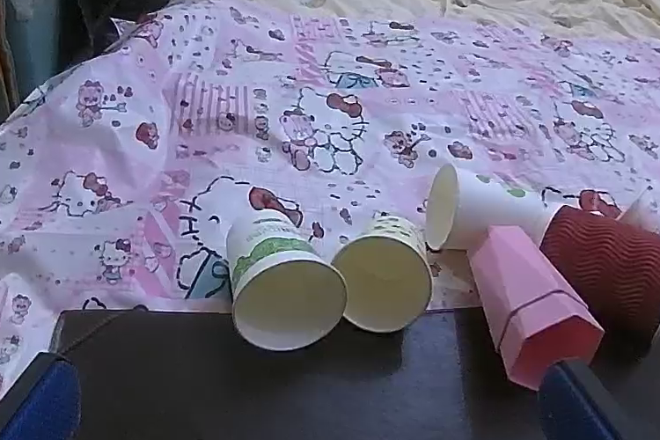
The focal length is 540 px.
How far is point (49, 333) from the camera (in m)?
0.33
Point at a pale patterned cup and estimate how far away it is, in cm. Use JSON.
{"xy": [386, 275], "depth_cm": 34.6}
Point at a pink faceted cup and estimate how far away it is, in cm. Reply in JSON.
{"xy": [531, 313], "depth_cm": 30.8}
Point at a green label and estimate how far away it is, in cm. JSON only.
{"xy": [273, 247], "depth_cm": 33.0}
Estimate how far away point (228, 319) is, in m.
0.36
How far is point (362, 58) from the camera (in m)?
0.72
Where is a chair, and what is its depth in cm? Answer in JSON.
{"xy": [25, 7], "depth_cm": 45.0}
